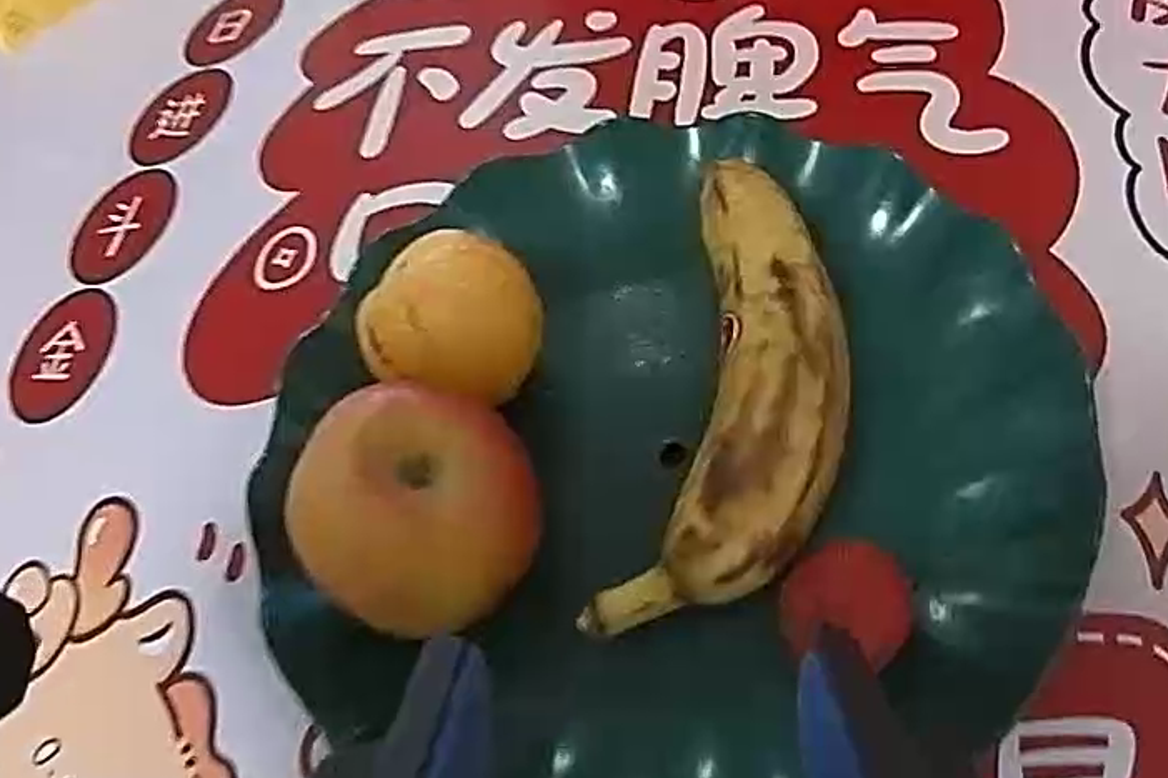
(1) If you had to point to where the banana isn't, would you point right or left of centre? Format: JSON
Solution: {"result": "left"}
(2) From which side of the photo should a sideways-moving cover start so that the apple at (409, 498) stays visible longer than the banana, left or right? Format: JSON
Solution: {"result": "right"}
